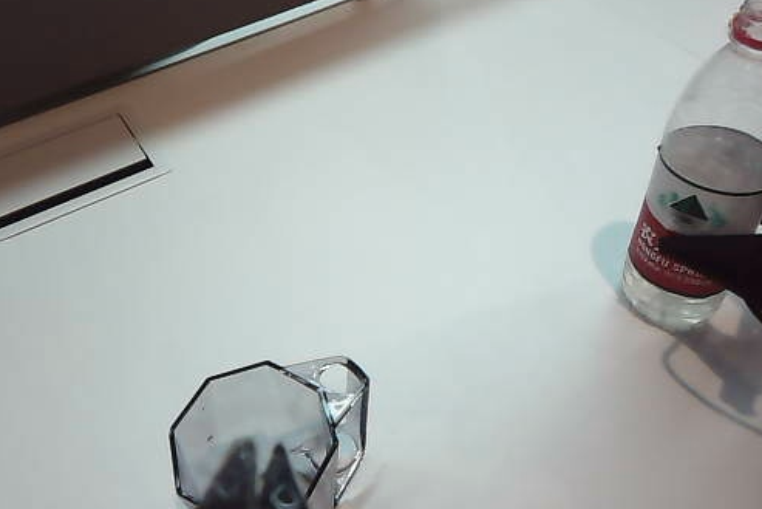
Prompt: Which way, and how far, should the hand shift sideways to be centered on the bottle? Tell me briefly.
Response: Maybe 217 mm right.

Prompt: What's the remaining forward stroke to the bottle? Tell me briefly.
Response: About 277 mm, forward only.

